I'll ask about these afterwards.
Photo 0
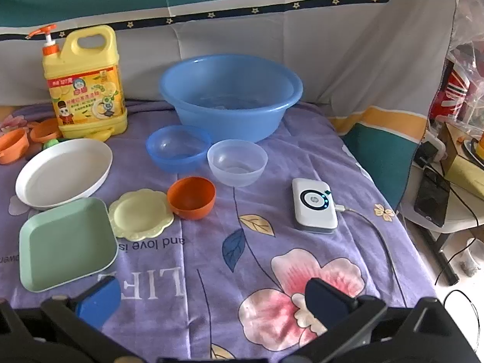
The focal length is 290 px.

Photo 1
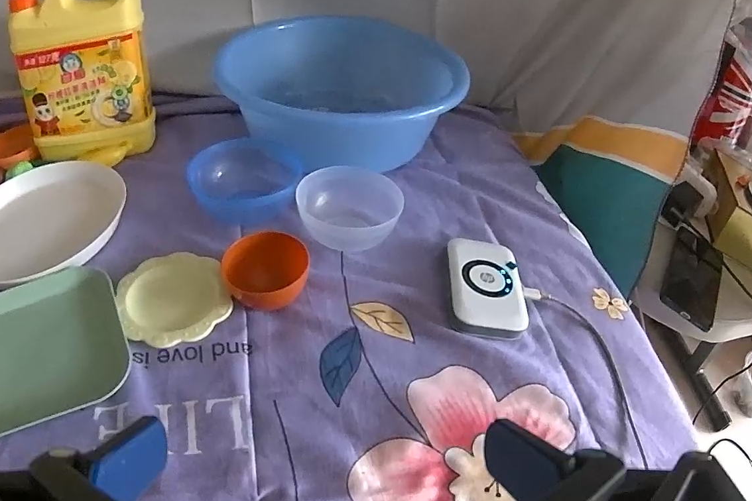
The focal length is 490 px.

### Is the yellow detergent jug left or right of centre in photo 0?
Left

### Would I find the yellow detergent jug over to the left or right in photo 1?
Left

